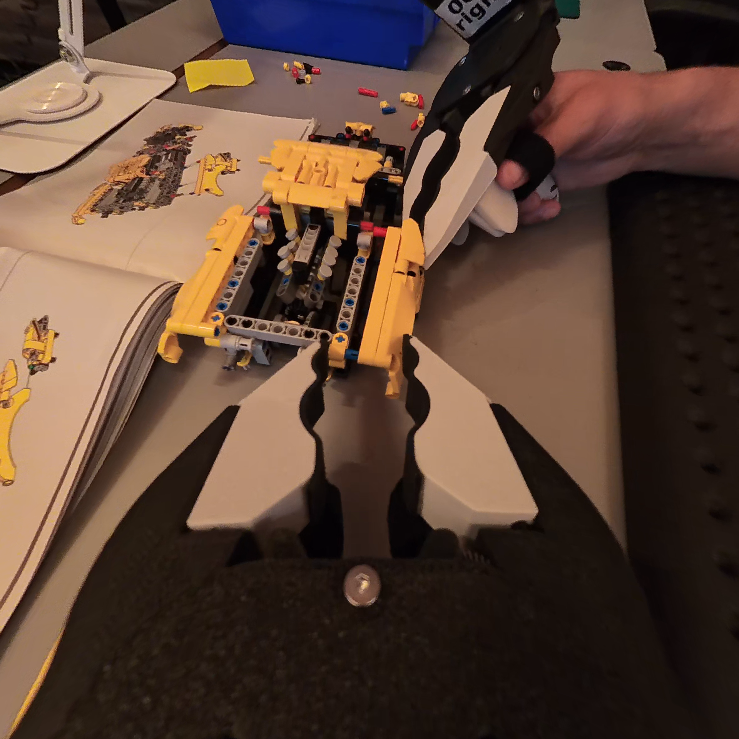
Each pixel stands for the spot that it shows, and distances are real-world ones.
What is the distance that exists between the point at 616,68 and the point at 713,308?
43.2cm

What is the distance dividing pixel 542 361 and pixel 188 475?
0.657ft

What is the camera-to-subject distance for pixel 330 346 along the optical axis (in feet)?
0.499

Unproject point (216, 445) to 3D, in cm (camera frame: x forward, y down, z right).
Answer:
(7.9, 1.9, -3.9)

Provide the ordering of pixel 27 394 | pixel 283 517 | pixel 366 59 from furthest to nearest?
pixel 366 59 > pixel 27 394 > pixel 283 517

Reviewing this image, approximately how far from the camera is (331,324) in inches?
7.07

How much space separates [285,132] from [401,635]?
0.407 meters

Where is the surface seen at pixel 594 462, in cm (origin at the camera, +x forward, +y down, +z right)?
(16.9, 5.1, 12.3)

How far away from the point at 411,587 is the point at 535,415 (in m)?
0.160

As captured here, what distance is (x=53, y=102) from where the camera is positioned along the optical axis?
32.5 cm

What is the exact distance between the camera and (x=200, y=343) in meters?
0.202

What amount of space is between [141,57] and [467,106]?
1.600 ft

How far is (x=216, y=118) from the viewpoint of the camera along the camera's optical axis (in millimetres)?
335

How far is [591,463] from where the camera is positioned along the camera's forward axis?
6.63 inches

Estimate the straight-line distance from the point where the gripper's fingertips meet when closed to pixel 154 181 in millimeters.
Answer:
276

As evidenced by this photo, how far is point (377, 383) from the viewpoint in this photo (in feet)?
0.623

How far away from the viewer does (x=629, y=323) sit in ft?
0.658

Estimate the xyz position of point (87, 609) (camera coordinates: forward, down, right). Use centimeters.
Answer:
(5.0, 3.9, -4.5)

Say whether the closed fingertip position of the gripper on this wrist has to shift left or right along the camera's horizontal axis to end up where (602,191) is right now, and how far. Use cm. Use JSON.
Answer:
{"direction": "right", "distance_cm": 21.3}

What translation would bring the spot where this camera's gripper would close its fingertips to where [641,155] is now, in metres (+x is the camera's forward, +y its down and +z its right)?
(0.077, -0.144, 0.201)

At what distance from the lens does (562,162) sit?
0.739 ft

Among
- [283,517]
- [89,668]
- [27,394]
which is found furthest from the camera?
[27,394]

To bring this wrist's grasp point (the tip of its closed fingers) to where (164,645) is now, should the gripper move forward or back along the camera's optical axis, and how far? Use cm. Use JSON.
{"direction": "back", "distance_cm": 10.9}

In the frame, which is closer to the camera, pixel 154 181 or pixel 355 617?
pixel 355 617

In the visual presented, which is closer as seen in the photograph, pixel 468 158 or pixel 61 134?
pixel 468 158

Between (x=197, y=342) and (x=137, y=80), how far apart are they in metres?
0.401
